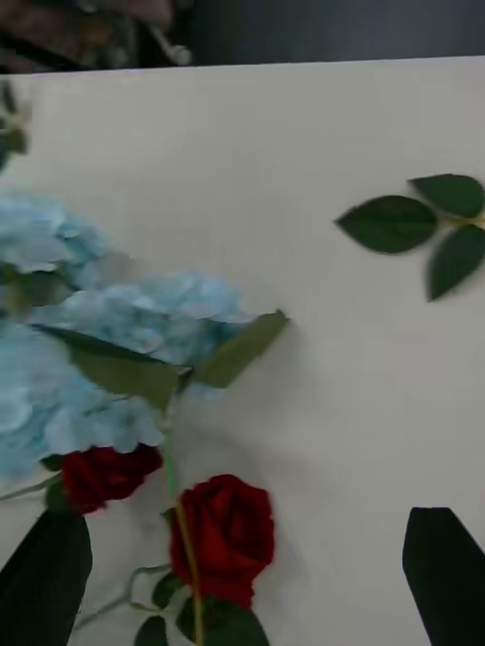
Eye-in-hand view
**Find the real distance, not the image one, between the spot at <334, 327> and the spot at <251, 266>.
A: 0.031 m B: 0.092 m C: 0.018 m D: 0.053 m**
B

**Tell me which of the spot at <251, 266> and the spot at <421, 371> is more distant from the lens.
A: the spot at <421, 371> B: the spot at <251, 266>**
B

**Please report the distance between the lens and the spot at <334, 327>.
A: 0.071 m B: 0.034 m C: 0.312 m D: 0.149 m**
C

